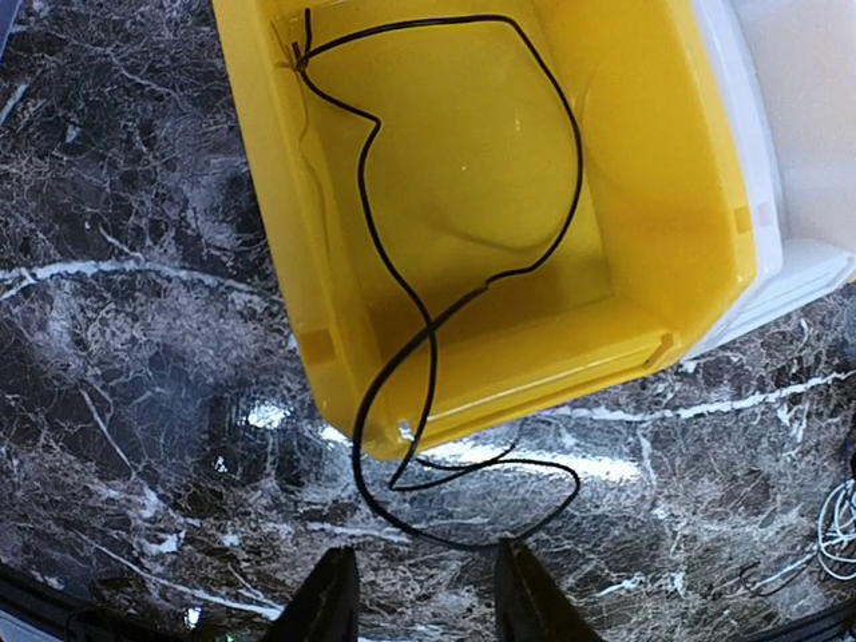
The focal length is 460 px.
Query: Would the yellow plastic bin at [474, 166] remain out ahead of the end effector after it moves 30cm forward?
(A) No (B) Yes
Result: (A)
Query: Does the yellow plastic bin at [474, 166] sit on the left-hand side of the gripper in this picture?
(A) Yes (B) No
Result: (B)
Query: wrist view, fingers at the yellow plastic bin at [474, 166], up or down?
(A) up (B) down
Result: (A)
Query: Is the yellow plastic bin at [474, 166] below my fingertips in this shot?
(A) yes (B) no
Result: (B)
